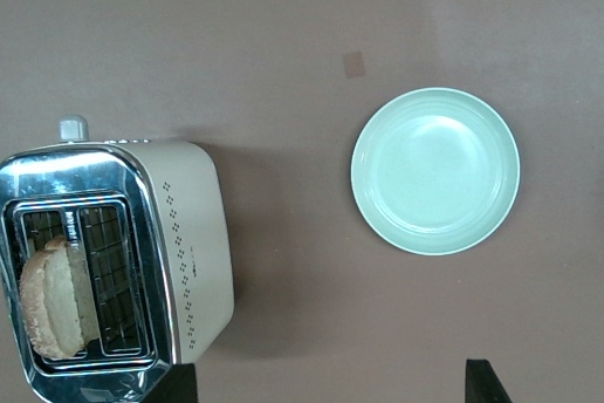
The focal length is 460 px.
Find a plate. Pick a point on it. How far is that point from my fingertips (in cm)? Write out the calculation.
Where the fingertips would meet: at (334, 371), depth ≈ 16.4 cm
Plate: at (436, 164), depth ≈ 55.1 cm
Ahead = object depth − fingertip depth = 55.1 − 16.4 = 38.7 cm
Right of the fingertips ≈ 9.9 cm
Down from the fingertips ≈ -10.5 cm
Total distance = √(ahead² + right² + down²) = √(38.7² + 9.9² + (-10.5)²) = 41.3 cm
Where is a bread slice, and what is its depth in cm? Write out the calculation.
Position in the image: (56, 294)
Opposite edges: (46, 244), (67, 357)
Size in the image = √((67 − 46)² + (357 − 244)²) = 115 px
Actual size ≈ 9.9 cm
Distance from the camera = focal length × actual size ÷ size in the image = 460 × 9.9 ÷ 115 = 39.6 cm
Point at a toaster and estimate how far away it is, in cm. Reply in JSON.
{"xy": [137, 203], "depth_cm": 39.2}
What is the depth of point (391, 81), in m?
0.55
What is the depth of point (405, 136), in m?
0.55
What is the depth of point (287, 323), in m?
0.59
